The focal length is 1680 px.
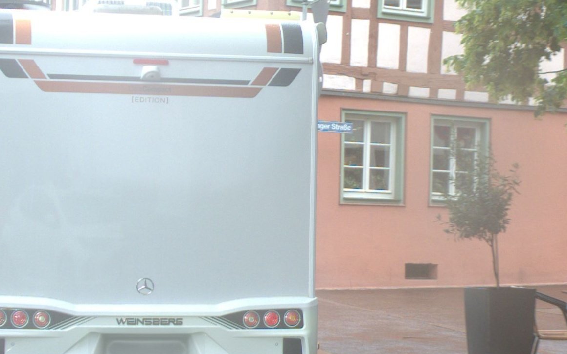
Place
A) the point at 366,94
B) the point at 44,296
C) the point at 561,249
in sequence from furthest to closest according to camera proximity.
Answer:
the point at 561,249 → the point at 366,94 → the point at 44,296

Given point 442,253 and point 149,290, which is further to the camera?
point 442,253

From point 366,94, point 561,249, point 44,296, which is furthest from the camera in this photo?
point 561,249

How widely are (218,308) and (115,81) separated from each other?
1525mm

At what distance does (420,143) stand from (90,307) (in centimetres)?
1407

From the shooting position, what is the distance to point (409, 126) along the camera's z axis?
23956mm

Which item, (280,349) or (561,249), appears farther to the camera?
(561,249)

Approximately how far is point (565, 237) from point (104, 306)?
15.9 m

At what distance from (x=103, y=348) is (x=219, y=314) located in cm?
74

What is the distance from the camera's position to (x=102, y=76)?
402 inches

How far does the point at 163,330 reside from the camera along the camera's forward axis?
33.4 ft

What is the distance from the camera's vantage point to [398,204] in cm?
2366

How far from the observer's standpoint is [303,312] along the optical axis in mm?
10412

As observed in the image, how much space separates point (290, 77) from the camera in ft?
34.2

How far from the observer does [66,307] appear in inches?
399

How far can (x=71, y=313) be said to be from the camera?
1006 centimetres

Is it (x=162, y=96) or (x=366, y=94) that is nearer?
(x=162, y=96)

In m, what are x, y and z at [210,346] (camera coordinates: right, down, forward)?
(-0.45, 1.03, 10.25)

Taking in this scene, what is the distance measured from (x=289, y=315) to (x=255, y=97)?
4.48 ft

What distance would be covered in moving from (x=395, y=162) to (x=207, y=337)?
58.9 feet

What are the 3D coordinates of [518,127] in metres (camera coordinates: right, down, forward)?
(3.47, -0.72, 24.74)

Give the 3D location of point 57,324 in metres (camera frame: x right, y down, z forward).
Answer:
(-1.35, 0.88, 10.02)

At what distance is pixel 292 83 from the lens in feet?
34.5
